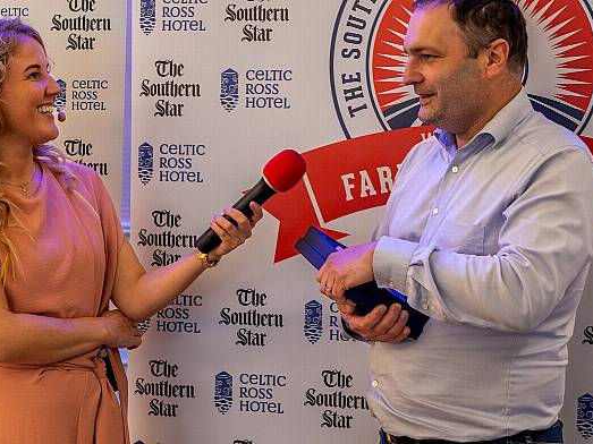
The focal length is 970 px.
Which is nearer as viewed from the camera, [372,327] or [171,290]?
[372,327]

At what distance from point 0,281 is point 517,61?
1254 millimetres

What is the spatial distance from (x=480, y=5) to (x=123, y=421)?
1311mm

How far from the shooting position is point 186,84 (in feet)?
8.75

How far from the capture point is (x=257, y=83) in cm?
263

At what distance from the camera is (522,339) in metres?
2.03

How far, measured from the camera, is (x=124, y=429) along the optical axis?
243 centimetres

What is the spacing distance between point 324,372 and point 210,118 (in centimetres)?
76

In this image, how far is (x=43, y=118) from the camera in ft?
7.71

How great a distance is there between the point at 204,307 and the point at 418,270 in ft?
3.10

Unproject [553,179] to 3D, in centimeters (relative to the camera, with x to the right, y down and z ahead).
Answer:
(51, -8, 195)

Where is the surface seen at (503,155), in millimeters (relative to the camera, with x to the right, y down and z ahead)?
(434, -139, 2055)

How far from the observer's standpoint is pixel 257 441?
106 inches

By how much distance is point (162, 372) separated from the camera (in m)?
2.74

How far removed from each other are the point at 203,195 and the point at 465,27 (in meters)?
0.94

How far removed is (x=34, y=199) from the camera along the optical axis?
230 cm

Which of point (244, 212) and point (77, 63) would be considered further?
point (77, 63)

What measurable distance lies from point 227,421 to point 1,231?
0.87 meters

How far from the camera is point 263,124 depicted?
8.64 feet

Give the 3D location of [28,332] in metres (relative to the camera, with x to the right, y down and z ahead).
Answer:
(-0.61, 0.25, 2.21)

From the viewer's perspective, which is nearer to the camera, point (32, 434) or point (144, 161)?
point (32, 434)
